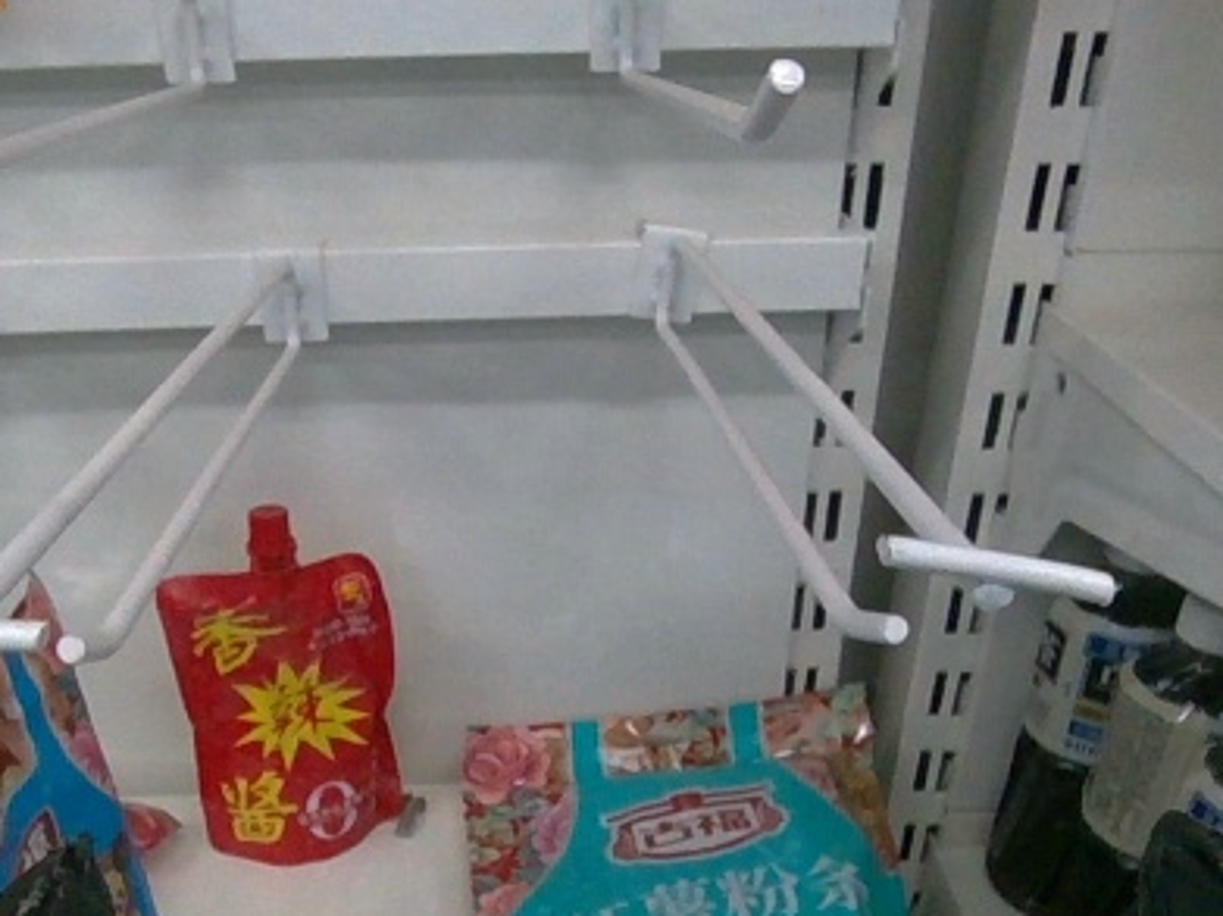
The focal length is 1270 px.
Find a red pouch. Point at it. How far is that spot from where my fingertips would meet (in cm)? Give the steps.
Where the fingertips would meet: pixel (612, 903), depth ≈ 10.0 cm
Red pouch: pixel (276, 645), depth ≈ 54.6 cm
Ahead = object depth - fingertip depth = 54.6 - 10.0 = 44.6 cm
Right of the fingertips ≈ -10.7 cm
Down from the fingertips ≈ -1.1 cm
Total distance = √(ahead² + right² + down²) = √(44.6² + (-10.7)² + (-1.1)²) = 45.9 cm
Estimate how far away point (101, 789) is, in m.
0.380
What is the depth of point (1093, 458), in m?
0.491
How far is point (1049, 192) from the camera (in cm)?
51.2
